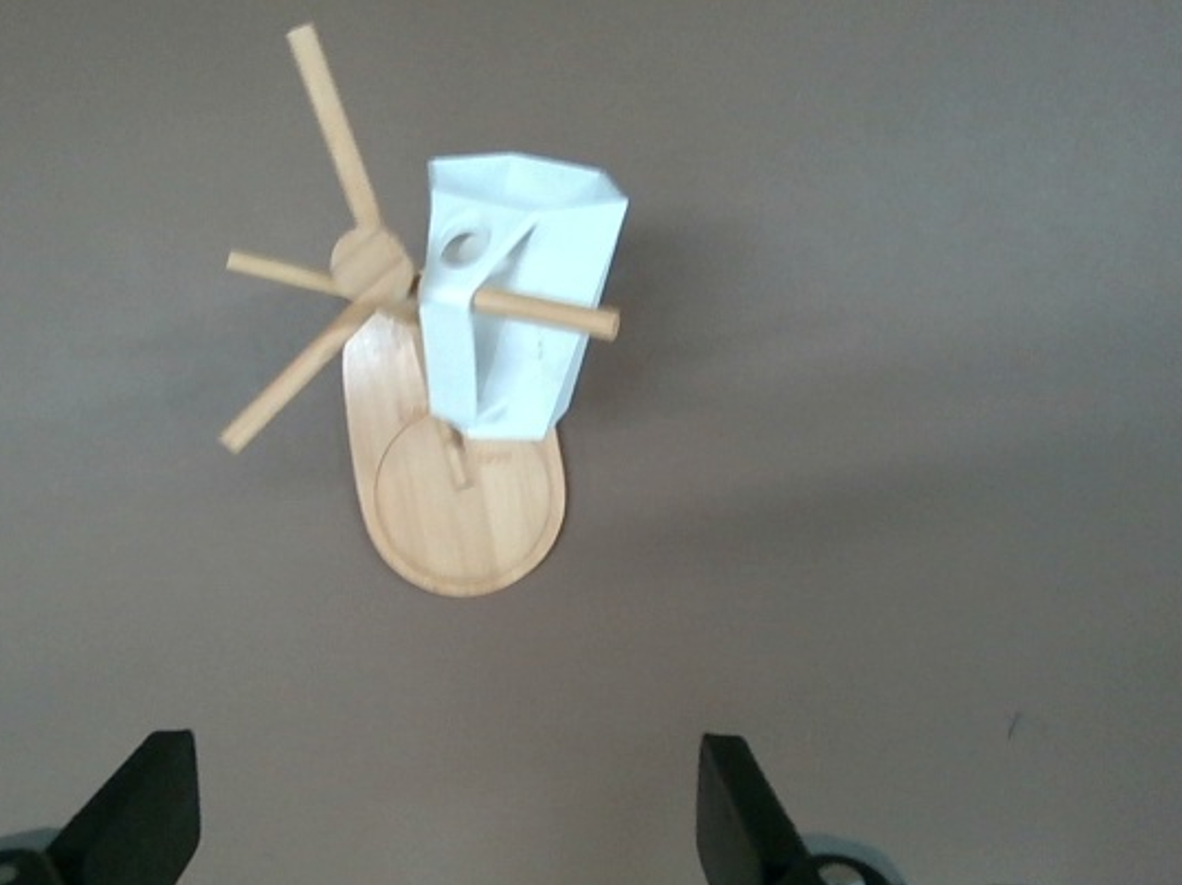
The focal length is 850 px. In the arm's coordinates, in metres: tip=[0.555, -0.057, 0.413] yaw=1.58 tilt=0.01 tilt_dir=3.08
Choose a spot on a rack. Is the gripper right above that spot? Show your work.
Rack: at (462, 525)
Spot straight below the gripper: (486, 512)
Offset right in the picture ≈ -0.016 m
Offset up in the picture ≈ -0.009 m
Picture right, in the arm's axes = (cos(yaw), sin(yaw)) = (cos(1.58), sin(1.58)) = (-0.009, 1.000)
Picture up, in the arm's axes = (-sin(yaw), cos(yaw)) = (-1.000, -0.009)
Move = offset right · picture right + offset up · picture up = -0.016 · (-0.009, 1.000) + (-0.009) · (-1.000, -0.009) = (0.009, -0.016) m
New position = tip + move = (0.555, -0.057) + (0.009, -0.016) = (0.564, -0.073) m
Length of the move = √(0.009² + (-0.016)²) = 0.018 m
Lined up (within 0.02 m)? 0.018 < 0.02, so yes
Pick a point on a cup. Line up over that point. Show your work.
Cup: at (554, 247)
Spot straight below the gripper: (486, 512)
Offset right in the picture ≈ 0.033 m
Offset up in the picture ≈ 0.131 m
Picture right, in the arm's axes = (cos(yaw), sin(yaw)) = (cos(1.58), sin(1.58)) = (-0.009, 1.000)
Picture up, in the arm's axes = (-sin(yaw), cos(yaw)) = (-1.000, -0.009)
Move = offset right · picture right + offset up · picture up = 0.033 · (-0.009, 1.000) + 0.131 · (-1.000, -0.009) = (-0.131, 0.032) m
New position = tip + move = (0.555, -0.057) + (-0.131, 0.032) = (0.424, -0.025) m
Length of the move = √((-0.131)² + 0.032²) = 0.135 m
Lined up to begin with (within 0.02 m)? 0.135 ≥ 0.02, so no
